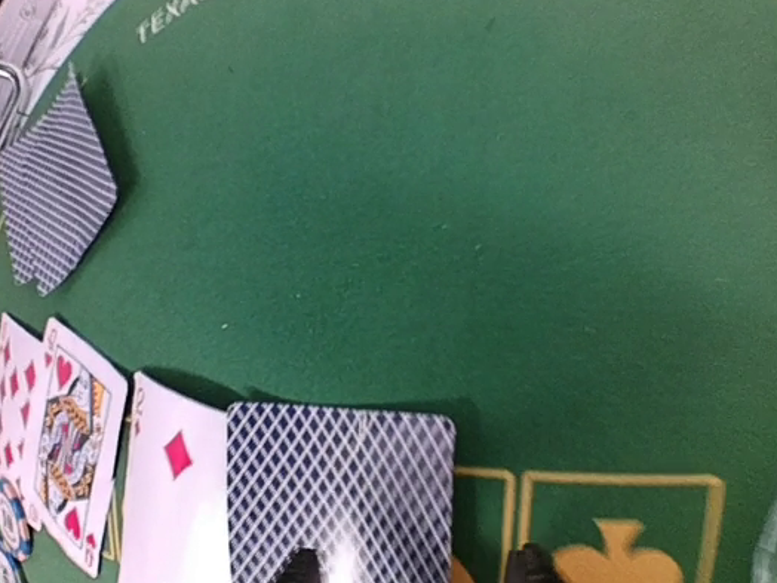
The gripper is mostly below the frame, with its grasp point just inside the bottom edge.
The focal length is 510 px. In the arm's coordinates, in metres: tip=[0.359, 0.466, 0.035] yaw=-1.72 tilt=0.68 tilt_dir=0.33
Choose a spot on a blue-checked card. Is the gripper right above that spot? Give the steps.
Blue-checked card: at (352, 484)
Going straight down, the gripper lands at: (429, 557)
Gap right in the picture ≈ -0.018 m
Gap up in the picture ≈ 0.016 m
Picture right, in the arm's axes = (cos(yaw), sin(yaw)) = (cos(-1.72), sin(-1.72)) = (-0.149, -0.989)
Picture up, in the arm's axes = (-sin(yaw), cos(yaw)) = (0.989, -0.149)
Move = gap right × picture right + gap up × picture up = -0.018 × (-0.149, -0.989) + 0.016 × (0.989, -0.149) = (0.019, 0.015) m
Goal = tip + move = (0.359, 0.466) + (0.019, 0.015) = (0.378, 0.481) m
Length of the move = √(0.019² + 0.015²) = 0.024 m
Lined up (within 0.02 m)? 0.024 ≥ 0.02, so no
